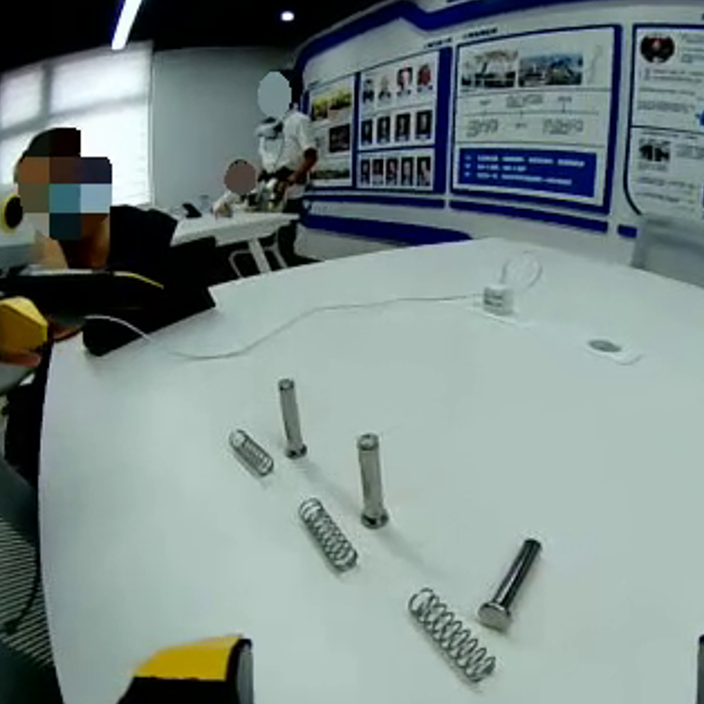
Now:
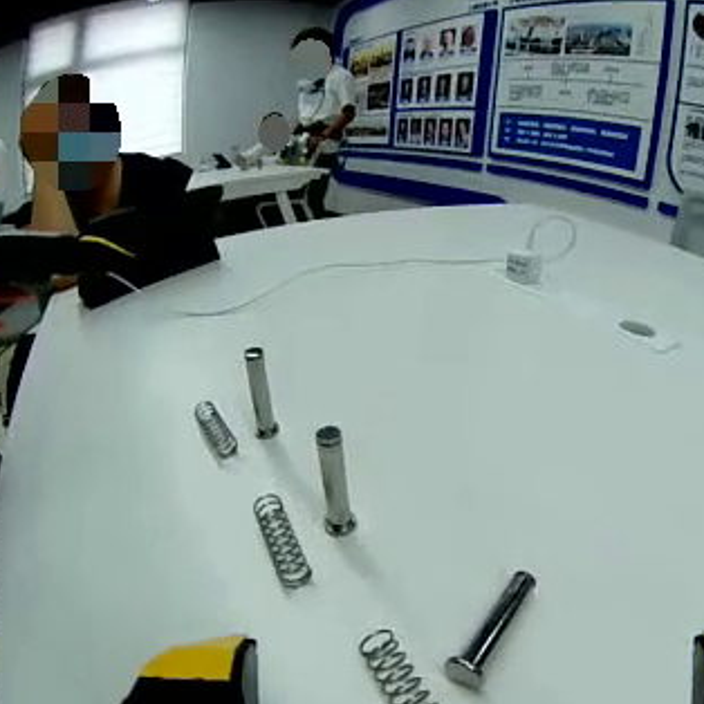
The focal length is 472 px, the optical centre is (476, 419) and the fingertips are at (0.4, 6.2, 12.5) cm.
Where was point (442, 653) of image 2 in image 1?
[474, 604]
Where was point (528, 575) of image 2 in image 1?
[535, 541]
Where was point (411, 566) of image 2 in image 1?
[439, 544]
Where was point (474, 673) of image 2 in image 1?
[503, 614]
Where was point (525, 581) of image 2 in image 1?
[533, 547]
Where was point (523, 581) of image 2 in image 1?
[532, 547]
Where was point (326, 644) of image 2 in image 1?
[375, 611]
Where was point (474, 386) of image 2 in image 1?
[470, 405]
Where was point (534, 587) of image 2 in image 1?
[541, 550]
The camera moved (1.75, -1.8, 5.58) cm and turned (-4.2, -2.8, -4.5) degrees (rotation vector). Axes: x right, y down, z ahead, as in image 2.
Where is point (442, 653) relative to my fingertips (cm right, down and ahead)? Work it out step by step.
Same point in image 1: (474, 604)
Lens distortion: too large to triangulate
Depth ≈ 17.6 cm
Right of the camera ≈ -1.4 cm
Down from the camera ≈ 9.6 cm
From the fingertips = (right, down, depth) − fingertips = (-1.4, 9.6, 17.6) − (0.4, 6.2, 12.5) = (-1.8, 3.4, 5.1) cm
Is that point where the fingertips would close? no
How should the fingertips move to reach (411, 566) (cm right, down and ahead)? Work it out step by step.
Same point in image 1: (439, 544)
Lens distortion: small
Corrected for the turn = (439, 544) rotated by (4.2, 2.8, 4.5) degrees = (454, 505)
Parallax in y = 505 − 566 = -61 px
Pixels from centre = 505 − 419 = 86 px
Depth = (focal length × move down − pixels from centre × move ahead) / parallax = (472 × (-1.8) − 86 × 5.58) / (-61) = (-849.6 − 479.88) / (-61) = -1329.48 / (-61) = 21.8 cm
Right of the camera ≈ -3.2 cm
Down from the camera ≈ 7.0 cm
From the fingertips = (right, down, depth) − fingertips = (-3.2, 7.0, 21.8) − (0.4, 6.2, 12.5) = (-3.6, 0.8, 9.3) cm
Is that point where the fingertips would close? no
